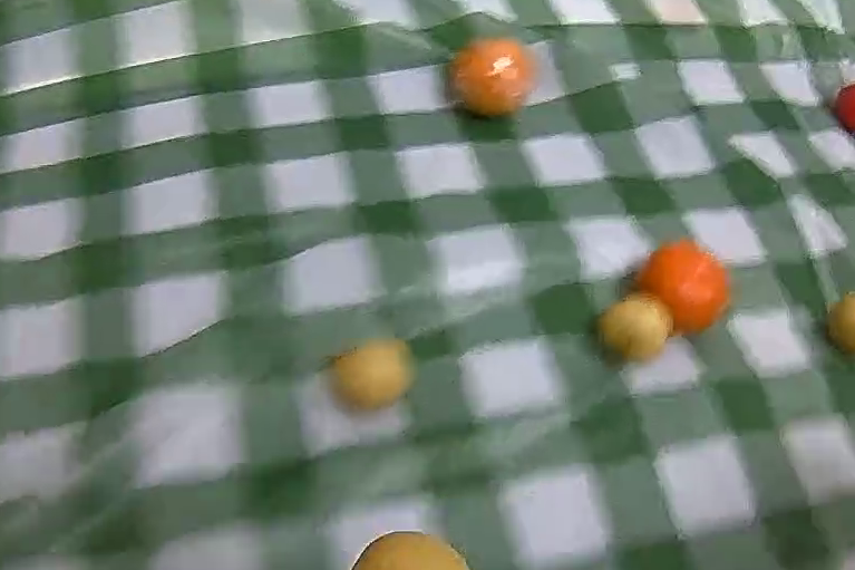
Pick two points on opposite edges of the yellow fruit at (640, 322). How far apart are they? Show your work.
Physical size ≈ 2.8 cm
Endpoints: (611, 352), (661, 302)
Apparent size = √((661 − 611)² + (352 − 302)²) = 71 px
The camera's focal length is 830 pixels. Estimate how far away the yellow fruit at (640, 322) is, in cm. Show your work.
Depth = focal length × physical size ÷ apparent size = 830 × 2.8 ÷ 71 = 32.7 cm
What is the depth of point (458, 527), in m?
0.278
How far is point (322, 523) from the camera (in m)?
0.276
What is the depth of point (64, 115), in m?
0.366
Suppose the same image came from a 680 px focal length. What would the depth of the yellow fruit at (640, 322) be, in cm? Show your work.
Depth = focal length × physical size ÷ apparent size = 680 × 2.8 ÷ 71 = 26.8 cm
